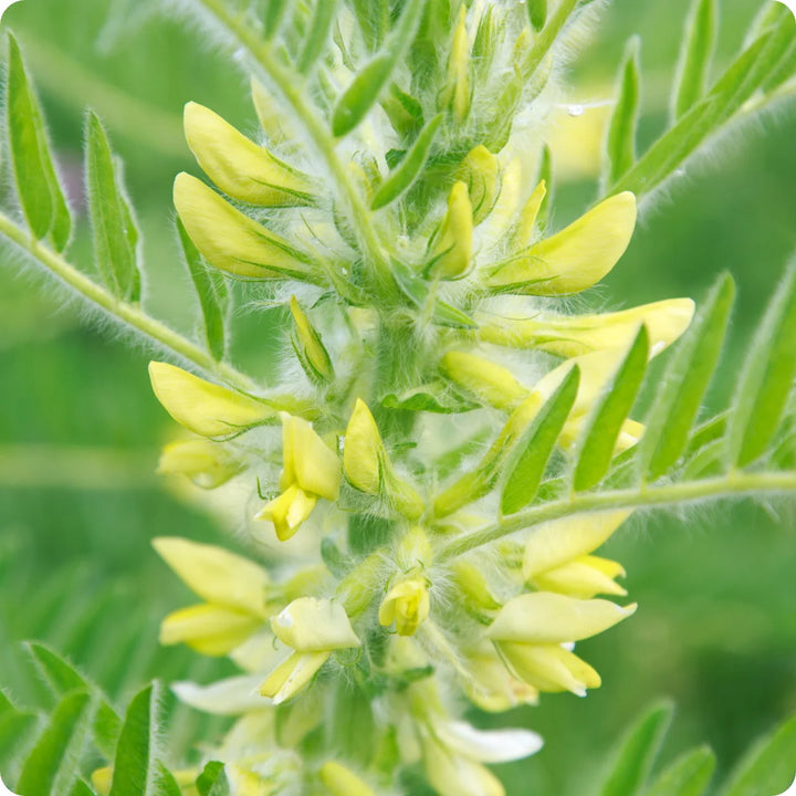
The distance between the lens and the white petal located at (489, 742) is 0.204 m.
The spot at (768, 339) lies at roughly 0.163 m from the camera.
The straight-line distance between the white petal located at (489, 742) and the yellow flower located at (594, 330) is 0.050 m.
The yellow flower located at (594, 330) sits 0.188 m from the camera.
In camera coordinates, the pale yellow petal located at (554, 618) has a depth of 0.179 m.
